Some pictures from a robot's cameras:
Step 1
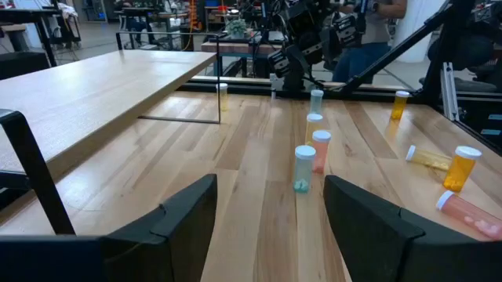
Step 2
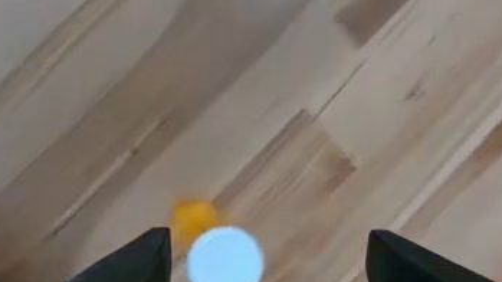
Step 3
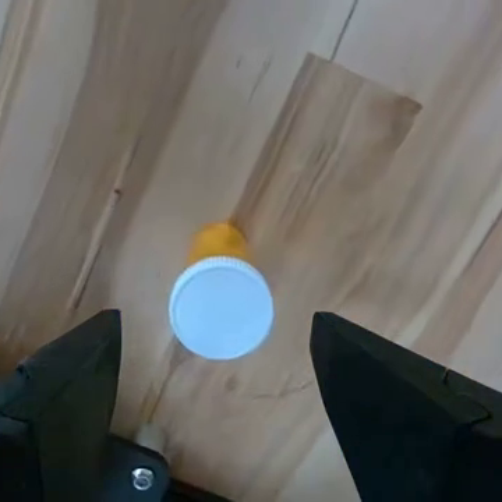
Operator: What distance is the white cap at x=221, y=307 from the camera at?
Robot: 13 cm.
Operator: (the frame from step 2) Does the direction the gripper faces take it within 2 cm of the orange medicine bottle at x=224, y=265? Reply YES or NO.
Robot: NO.
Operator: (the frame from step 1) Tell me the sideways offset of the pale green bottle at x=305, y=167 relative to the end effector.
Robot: Right by 6 cm.
